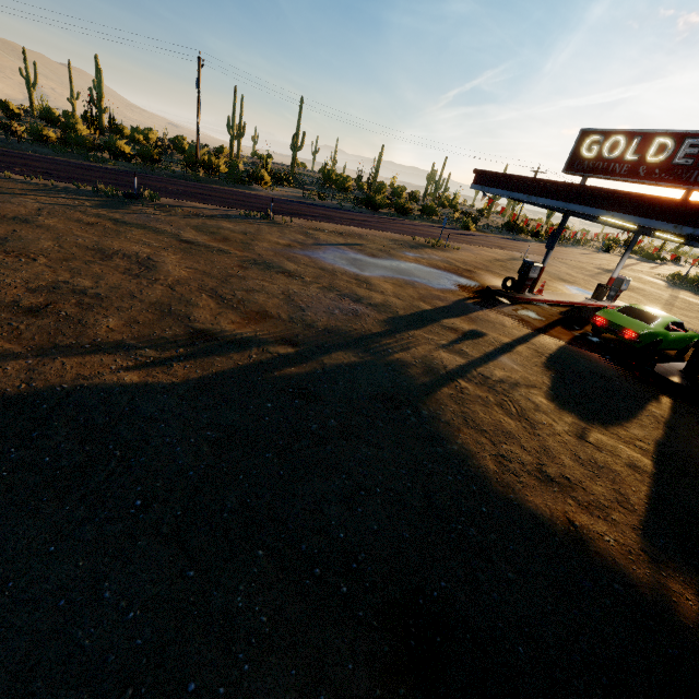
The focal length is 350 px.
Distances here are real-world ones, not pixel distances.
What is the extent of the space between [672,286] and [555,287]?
840 inches

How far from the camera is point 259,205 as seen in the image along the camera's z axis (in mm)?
22391

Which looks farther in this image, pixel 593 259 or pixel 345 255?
pixel 593 259

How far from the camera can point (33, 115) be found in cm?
4600

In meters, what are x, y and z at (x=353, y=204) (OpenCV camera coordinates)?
(0.39, -14.75, 35.62)

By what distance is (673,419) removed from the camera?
8.51m

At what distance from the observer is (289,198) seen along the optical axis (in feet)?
99.6

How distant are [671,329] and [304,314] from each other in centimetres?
1446

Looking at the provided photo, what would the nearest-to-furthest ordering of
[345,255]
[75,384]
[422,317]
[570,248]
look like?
[75,384]
[422,317]
[345,255]
[570,248]

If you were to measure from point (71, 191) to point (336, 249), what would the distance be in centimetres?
1192

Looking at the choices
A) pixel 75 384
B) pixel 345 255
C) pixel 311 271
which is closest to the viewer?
pixel 75 384

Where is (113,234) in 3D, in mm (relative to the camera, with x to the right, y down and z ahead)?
(-8039, -3918, 11883)

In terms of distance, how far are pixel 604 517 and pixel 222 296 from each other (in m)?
9.15

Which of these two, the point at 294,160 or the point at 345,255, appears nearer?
the point at 345,255

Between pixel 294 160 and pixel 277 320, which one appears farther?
pixel 294 160

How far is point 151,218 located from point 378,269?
975 centimetres

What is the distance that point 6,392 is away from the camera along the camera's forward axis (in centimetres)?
494

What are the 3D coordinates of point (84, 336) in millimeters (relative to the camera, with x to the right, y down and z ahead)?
(-4932, -234, 6508)

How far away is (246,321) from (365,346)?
2.93 meters

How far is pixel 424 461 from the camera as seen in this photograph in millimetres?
5449

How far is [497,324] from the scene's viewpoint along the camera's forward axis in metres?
12.1

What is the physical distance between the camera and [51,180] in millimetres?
15453

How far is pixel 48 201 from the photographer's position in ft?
44.1
